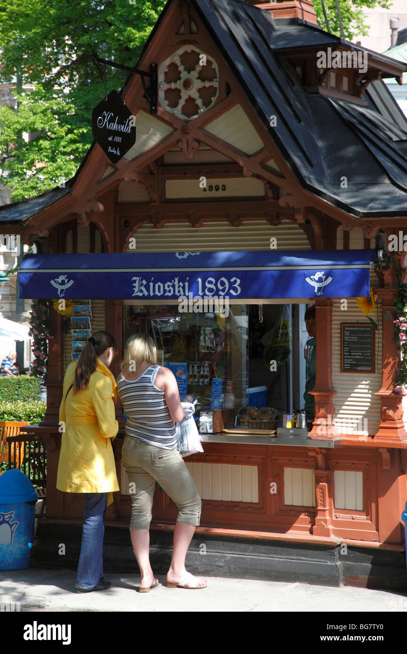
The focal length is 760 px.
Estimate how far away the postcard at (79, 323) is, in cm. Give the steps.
Edges: (71, 323), (90, 322)
Actual span: about 18.6 cm
Apparent span = sqrt((90 - 71)^2 + (323 - 322)^2) = 19 px
Depth = focal length * actual span / apparent span = 760 * 18.6 / 19 = 744.0 cm
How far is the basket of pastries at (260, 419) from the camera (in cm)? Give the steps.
Edges: (237, 417), (277, 418)
Actual span: about 38.9 cm
Apparent span = sqrt((277 - 237)^2 + (418 - 417)^2) = 40 px
Depth = focal length * actual span / apparent span = 760 * 38.9 / 40 = 739.1 cm
